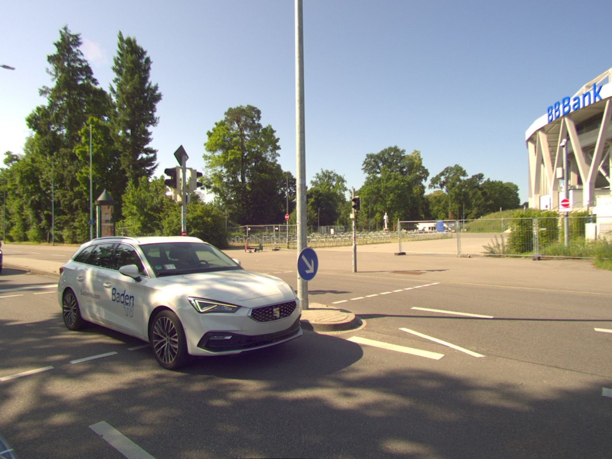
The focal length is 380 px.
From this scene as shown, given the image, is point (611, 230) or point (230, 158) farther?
point (230, 158)

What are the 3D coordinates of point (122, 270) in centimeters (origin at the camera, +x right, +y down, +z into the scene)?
(-244, 53, 490)

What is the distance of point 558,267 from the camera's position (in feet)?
52.5

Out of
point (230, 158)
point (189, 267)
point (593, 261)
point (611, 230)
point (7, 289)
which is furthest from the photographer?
point (230, 158)

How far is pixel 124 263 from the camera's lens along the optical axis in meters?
4.90

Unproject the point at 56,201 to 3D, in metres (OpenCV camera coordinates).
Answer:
(-34.49, -3.83, 50.21)

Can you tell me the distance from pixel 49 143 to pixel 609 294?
5936 cm

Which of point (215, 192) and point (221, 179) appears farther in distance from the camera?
point (215, 192)

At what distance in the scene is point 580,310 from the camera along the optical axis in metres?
7.96

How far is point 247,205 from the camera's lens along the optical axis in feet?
207

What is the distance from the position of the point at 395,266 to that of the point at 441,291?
7.44 meters

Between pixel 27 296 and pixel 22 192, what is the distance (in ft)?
195

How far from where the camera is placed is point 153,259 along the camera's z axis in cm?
616

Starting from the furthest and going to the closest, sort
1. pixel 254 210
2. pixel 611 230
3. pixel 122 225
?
pixel 254 210 > pixel 122 225 > pixel 611 230

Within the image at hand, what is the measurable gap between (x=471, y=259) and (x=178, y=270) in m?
18.1

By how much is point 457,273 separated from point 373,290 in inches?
239

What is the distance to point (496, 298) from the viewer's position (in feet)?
30.7

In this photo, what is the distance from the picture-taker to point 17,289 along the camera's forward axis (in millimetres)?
9760

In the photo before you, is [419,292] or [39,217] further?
[39,217]

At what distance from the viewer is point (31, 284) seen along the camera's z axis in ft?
35.2

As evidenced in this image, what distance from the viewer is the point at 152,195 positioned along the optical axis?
35.5 meters

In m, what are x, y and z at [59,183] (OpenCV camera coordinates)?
(-36.41, -6.70, 53.81)

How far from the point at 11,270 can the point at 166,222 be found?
17155mm
